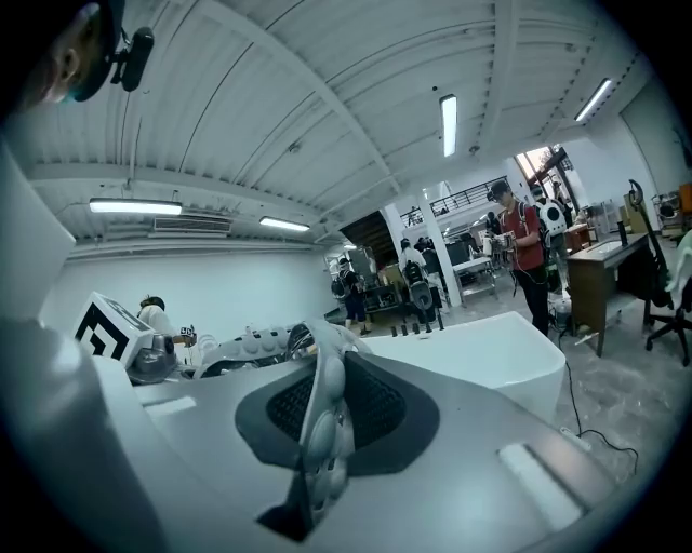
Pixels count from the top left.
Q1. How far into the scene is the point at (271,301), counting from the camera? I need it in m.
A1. 3.54 m.

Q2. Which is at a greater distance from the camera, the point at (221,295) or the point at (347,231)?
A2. The point at (347,231).

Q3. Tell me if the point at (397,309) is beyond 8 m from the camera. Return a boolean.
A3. False

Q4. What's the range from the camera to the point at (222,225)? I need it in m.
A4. 2.32 m.

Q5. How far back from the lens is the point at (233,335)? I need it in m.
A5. 2.64 m.

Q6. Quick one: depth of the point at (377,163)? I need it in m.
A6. 2.13 m.

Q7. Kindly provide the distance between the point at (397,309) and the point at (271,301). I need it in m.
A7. 2.82 m.

